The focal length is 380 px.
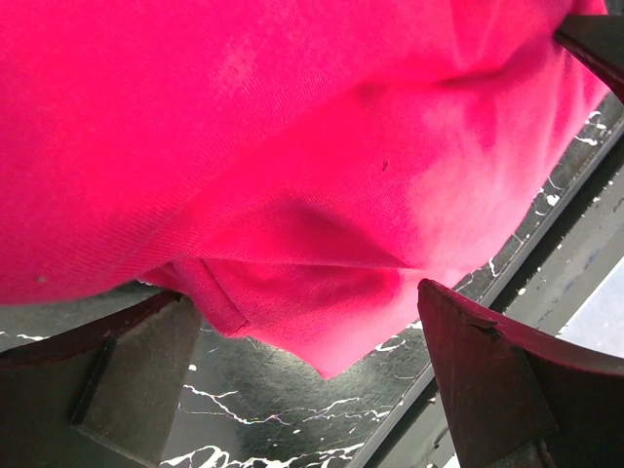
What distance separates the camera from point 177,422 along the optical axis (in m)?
0.185

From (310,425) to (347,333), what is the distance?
12.8 cm

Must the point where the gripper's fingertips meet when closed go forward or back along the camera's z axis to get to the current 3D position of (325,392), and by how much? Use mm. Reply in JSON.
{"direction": "forward", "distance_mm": 84}

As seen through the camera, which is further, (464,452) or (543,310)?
(543,310)

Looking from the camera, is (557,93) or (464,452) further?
(557,93)

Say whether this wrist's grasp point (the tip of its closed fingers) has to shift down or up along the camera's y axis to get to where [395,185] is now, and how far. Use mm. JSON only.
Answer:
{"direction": "up", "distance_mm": 36}

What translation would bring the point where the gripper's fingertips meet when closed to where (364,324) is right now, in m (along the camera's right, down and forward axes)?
(0.022, 0.015, 0.000)

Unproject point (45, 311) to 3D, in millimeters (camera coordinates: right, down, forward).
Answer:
(-91, 25, 128)

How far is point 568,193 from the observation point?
0.257 m

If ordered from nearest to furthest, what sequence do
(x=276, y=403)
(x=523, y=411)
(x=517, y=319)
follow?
(x=523, y=411) < (x=276, y=403) < (x=517, y=319)

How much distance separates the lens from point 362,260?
0.127 meters

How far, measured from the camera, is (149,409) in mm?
103

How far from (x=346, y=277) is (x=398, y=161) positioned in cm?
4.5

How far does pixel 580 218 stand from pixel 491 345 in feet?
0.817

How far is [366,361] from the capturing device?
9.34 inches

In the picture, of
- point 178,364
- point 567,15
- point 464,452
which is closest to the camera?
point 464,452

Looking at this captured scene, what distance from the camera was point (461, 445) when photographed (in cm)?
10.5

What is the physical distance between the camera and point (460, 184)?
13.9 centimetres

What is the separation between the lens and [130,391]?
0.303ft

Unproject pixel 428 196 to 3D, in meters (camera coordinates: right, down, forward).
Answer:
(0.039, -0.014, 0.130)

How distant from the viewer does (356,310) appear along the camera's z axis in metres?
0.142

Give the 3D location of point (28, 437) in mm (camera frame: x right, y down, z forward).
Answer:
(-47, 33, 62)

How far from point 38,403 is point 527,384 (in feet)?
0.288

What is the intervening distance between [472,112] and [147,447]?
0.147 m

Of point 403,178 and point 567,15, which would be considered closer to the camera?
point 403,178

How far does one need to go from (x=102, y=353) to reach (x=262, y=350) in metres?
0.114

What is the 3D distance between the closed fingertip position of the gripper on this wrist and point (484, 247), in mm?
79
